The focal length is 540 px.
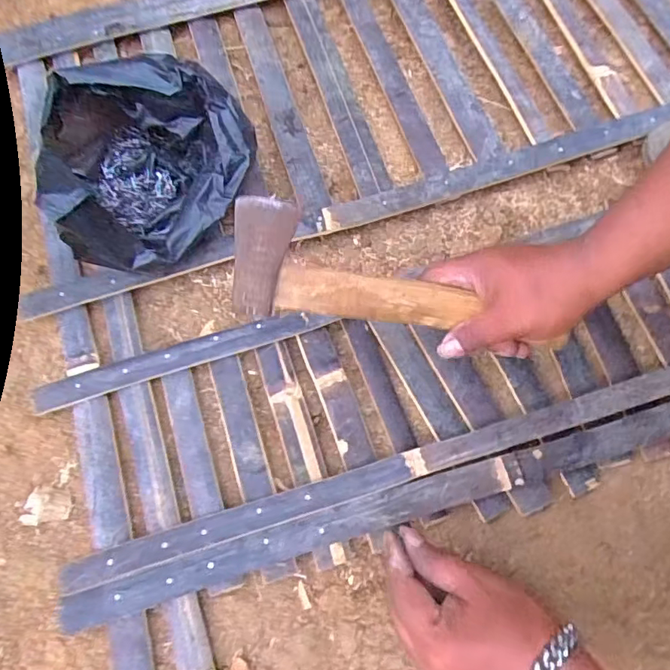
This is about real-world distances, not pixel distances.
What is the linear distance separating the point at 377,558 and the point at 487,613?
116 mm

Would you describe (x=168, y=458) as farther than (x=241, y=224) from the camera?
Yes

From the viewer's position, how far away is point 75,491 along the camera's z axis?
1.541 ft

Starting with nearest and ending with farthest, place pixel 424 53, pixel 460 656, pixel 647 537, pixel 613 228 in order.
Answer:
pixel 460 656, pixel 613 228, pixel 647 537, pixel 424 53

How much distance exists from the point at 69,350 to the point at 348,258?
0.910 feet

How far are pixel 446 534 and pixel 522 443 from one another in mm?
98

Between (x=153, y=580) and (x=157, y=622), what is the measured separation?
0.039 m

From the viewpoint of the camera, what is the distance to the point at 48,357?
511mm

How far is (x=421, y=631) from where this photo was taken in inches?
13.25

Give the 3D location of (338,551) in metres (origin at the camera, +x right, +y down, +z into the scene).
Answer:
(0.003, 0.173, 0.430)

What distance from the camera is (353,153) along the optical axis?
0.559 metres

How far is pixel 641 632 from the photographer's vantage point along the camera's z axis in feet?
1.379

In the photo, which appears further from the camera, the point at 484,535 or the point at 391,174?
the point at 391,174

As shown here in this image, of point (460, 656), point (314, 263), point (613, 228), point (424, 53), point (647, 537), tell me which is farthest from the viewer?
point (424, 53)

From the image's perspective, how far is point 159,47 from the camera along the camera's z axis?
0.635 meters

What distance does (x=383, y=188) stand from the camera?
539 millimetres

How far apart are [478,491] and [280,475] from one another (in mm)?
166

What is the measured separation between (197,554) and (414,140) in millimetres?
448

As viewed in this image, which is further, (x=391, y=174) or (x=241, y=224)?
(x=391, y=174)

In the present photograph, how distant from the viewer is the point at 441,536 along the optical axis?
1.462 ft

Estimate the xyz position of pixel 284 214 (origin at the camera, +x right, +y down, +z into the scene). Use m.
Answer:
(-0.035, -0.085, 0.381)

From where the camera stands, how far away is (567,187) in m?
0.549

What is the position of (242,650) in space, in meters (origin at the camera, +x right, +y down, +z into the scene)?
(-0.072, 0.245, 0.419)
